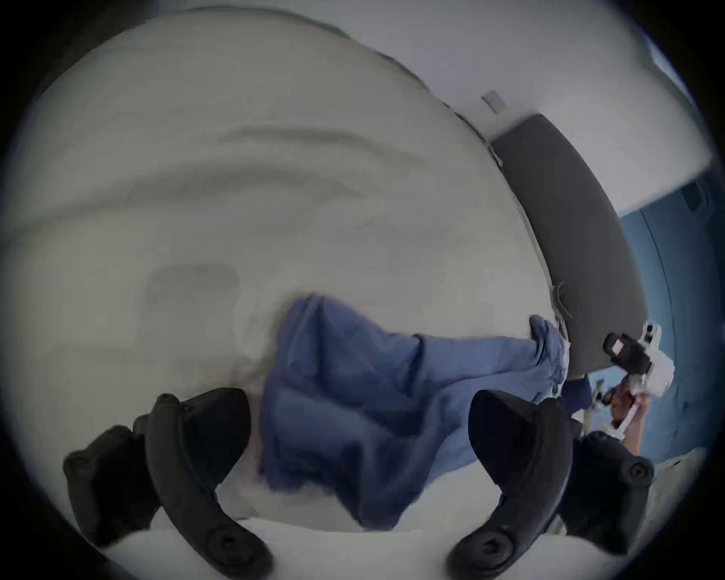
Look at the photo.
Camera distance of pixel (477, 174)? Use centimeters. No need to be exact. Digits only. 39
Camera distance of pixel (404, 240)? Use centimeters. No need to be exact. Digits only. 16
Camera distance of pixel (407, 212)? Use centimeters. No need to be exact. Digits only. 17
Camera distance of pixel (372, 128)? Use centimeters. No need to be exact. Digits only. 19
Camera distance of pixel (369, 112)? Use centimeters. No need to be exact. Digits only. 20
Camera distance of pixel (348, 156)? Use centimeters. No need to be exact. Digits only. 15
